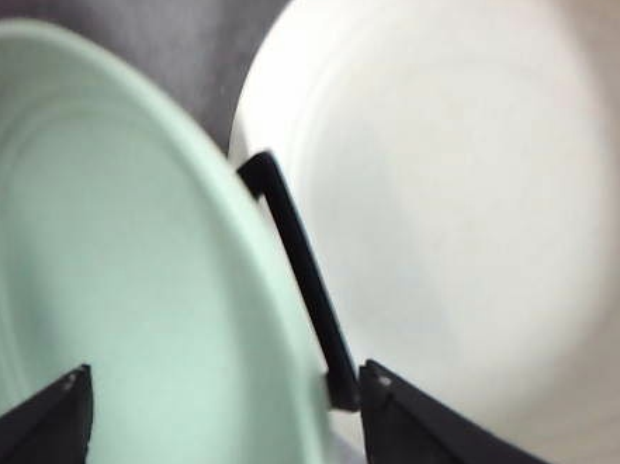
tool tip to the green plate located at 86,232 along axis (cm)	7.3
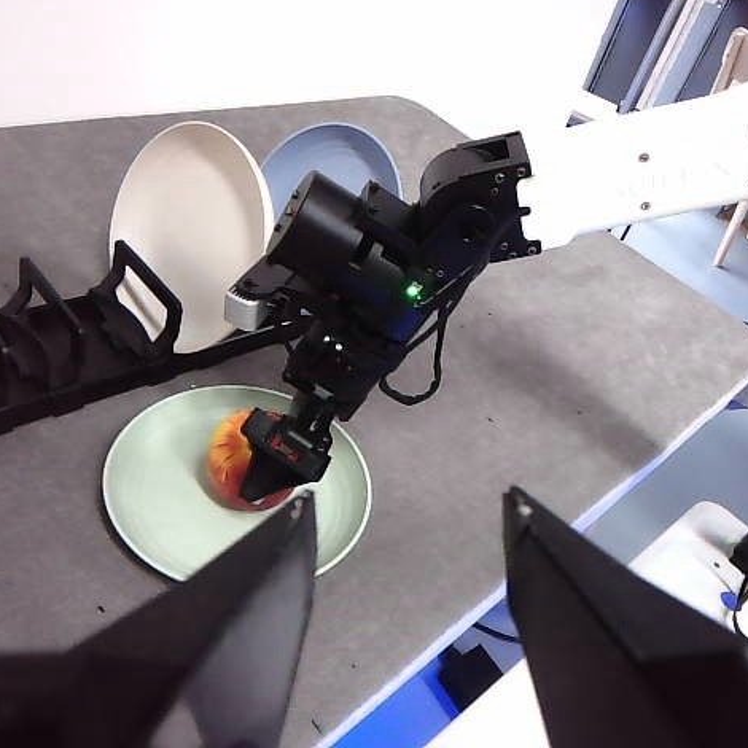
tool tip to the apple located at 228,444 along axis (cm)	35.7
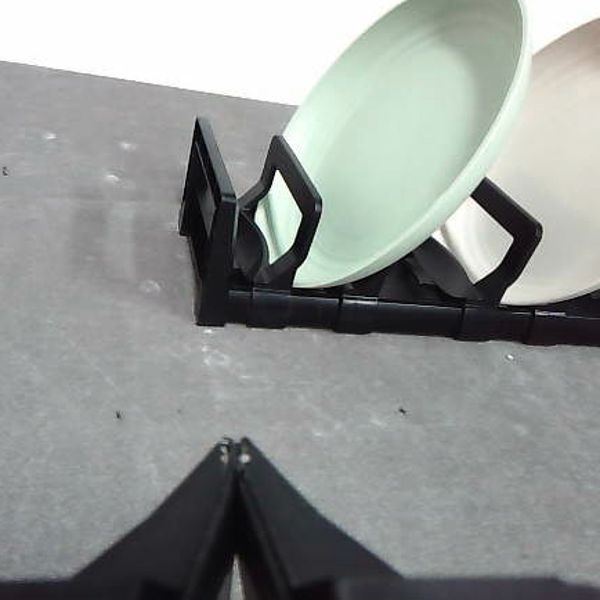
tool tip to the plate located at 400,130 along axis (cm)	28.3
